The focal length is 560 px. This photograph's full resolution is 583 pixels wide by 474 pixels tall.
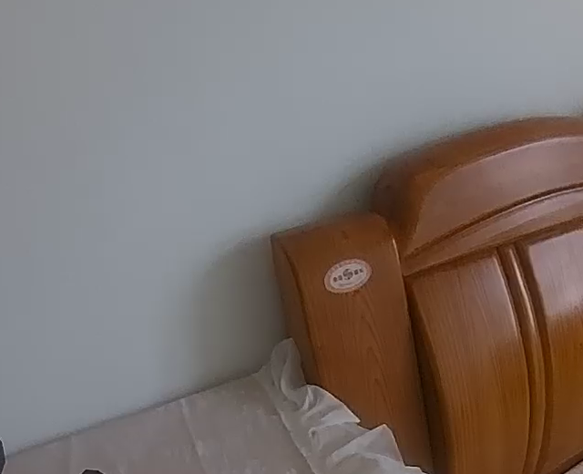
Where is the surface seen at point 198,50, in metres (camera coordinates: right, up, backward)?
(-0.113, 0.222, -0.638)

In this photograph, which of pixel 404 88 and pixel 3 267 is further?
pixel 404 88

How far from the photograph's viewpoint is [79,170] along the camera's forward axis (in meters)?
0.621

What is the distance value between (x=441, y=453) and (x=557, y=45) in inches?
26.56

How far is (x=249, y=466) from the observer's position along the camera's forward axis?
1.864ft

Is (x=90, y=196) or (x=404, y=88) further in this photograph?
(x=404, y=88)

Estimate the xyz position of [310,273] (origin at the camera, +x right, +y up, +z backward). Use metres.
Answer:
(0.021, -0.041, -0.646)

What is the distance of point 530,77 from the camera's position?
2.681 ft

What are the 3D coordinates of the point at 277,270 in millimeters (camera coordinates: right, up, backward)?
(-17, -40, -685)

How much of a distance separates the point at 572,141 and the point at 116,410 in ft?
2.511

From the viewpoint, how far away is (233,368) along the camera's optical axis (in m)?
0.747

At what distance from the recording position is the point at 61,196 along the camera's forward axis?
0.620 m

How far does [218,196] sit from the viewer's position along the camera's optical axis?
689mm

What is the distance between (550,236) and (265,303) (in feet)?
1.391

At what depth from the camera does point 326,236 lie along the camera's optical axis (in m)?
0.670

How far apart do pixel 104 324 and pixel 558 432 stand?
0.695 m

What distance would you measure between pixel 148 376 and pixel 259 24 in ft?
1.528

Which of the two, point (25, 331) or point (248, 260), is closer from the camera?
point (25, 331)

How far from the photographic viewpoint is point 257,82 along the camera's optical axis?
673 mm

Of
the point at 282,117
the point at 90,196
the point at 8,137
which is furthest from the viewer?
the point at 282,117

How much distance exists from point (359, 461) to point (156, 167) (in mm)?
404

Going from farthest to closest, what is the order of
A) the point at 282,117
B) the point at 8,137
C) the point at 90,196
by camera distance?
the point at 282,117, the point at 90,196, the point at 8,137

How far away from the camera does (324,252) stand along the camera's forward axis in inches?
25.86
